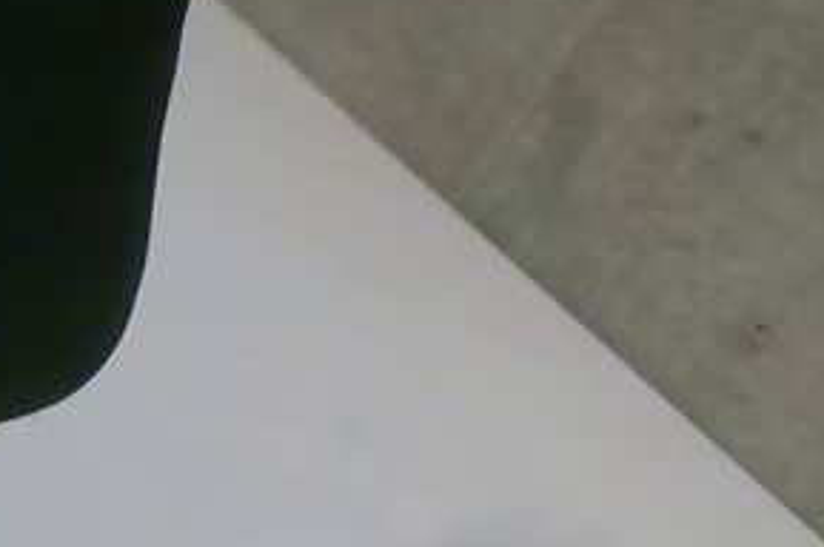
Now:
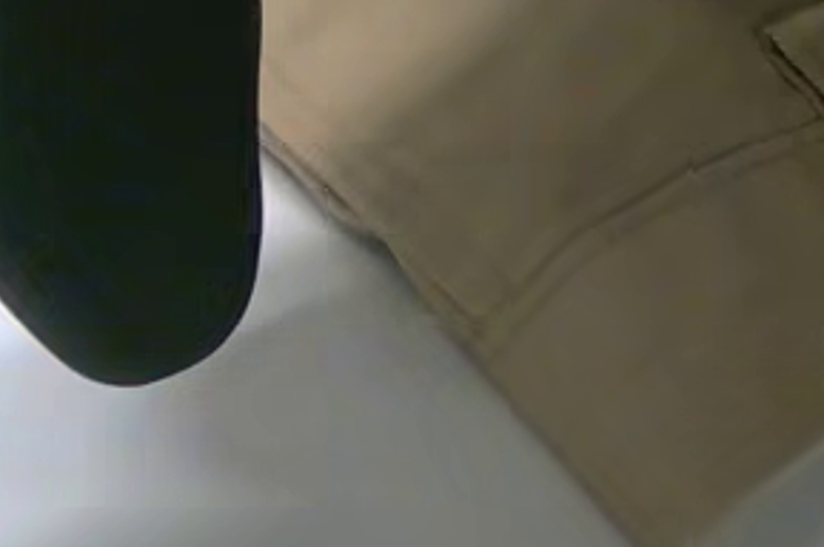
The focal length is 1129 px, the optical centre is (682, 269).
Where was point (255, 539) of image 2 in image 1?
out of view
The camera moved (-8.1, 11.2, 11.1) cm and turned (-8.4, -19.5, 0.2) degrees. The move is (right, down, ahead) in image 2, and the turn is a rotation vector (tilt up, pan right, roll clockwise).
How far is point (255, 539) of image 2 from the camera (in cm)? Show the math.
In image 1: out of view, so can't triangulate
Depth by eye ≈ 24.0 cm
